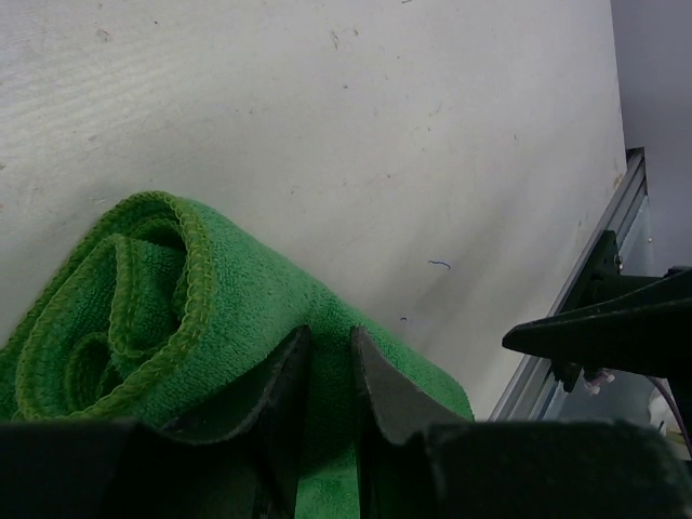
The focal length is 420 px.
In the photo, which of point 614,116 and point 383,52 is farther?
point 614,116

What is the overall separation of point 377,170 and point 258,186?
70mm

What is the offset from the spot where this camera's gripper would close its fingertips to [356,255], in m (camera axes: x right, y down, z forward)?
(0.010, -0.028, 0.055)

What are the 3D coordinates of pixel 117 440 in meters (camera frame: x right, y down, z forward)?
(-0.018, 0.014, 0.032)

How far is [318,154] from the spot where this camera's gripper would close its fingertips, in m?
0.080

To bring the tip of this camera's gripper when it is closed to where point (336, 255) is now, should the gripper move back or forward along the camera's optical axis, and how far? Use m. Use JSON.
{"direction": "forward", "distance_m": 0.046}

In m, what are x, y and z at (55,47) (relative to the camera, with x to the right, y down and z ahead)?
(-0.082, -0.060, 0.116)

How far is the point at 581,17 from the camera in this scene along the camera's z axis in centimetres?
41.2

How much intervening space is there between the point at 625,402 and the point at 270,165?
60.6cm

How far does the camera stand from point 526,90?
329mm

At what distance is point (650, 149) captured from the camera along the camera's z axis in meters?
0.588

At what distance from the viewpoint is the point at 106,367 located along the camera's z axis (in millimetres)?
110

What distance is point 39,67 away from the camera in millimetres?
113

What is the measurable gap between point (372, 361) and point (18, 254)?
9.8 cm

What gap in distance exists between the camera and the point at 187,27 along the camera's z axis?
0.141 metres

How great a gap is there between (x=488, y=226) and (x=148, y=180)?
0.227m

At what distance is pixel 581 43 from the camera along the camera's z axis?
0.415 metres

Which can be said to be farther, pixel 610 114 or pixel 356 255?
pixel 610 114

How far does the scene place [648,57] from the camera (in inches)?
20.63

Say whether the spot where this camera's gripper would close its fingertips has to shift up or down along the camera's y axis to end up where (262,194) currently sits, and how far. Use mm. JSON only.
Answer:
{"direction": "up", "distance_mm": 51}

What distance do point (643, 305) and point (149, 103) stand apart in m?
0.185

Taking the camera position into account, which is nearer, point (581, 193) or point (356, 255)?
point (356, 255)

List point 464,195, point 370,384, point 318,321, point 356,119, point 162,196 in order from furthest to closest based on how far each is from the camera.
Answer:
point 464,195
point 356,119
point 318,321
point 162,196
point 370,384

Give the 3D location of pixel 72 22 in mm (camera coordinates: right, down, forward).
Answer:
(-79, -68, 118)

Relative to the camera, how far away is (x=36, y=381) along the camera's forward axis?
0.325 ft

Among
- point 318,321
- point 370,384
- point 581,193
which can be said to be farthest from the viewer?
point 581,193
